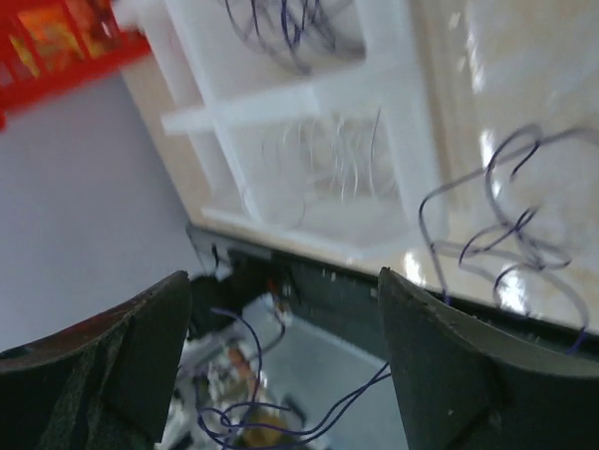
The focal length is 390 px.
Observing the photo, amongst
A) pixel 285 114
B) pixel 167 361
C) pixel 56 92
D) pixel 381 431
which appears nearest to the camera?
pixel 167 361

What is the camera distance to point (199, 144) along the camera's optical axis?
0.509m

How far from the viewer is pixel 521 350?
0.249ft

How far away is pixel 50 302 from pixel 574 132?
2.794ft

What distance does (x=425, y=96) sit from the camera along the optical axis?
244mm

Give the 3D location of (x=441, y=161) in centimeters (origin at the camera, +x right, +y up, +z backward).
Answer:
(10.4, 4.7, -28.8)

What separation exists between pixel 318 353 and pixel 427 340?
575 mm

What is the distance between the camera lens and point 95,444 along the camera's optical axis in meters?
0.075

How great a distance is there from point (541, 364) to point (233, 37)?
0.348 meters

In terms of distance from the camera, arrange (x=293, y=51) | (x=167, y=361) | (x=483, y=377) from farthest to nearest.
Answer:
(x=293, y=51)
(x=167, y=361)
(x=483, y=377)

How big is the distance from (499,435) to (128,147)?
0.848 metres

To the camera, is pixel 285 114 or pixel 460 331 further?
pixel 285 114

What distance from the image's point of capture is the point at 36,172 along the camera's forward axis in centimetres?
70.7

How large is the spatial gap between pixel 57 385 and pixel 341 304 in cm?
45.7

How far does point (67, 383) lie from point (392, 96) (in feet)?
0.745

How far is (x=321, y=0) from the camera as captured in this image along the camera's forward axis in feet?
0.959

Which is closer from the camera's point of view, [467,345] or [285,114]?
[467,345]

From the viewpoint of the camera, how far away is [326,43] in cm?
30.9

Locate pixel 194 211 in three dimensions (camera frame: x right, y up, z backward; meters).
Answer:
(-0.211, 0.028, -0.785)

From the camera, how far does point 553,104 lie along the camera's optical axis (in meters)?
0.214

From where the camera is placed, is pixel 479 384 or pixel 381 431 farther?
pixel 381 431

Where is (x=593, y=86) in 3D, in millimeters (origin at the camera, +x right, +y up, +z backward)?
(149, 70, -197)

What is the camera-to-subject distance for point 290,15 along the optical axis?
0.322 meters
